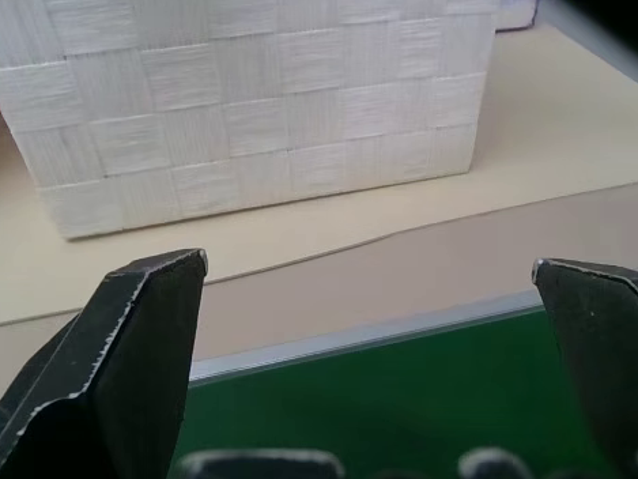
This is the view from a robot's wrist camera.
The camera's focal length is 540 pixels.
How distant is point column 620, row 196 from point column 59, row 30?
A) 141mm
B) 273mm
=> B) 273mm
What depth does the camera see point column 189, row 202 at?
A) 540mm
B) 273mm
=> B) 273mm
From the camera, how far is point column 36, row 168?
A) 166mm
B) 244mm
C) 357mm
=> B) 244mm
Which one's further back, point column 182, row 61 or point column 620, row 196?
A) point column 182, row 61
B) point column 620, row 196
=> B) point column 620, row 196
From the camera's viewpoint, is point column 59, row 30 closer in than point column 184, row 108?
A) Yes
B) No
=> A) Yes
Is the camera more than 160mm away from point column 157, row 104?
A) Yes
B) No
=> A) Yes
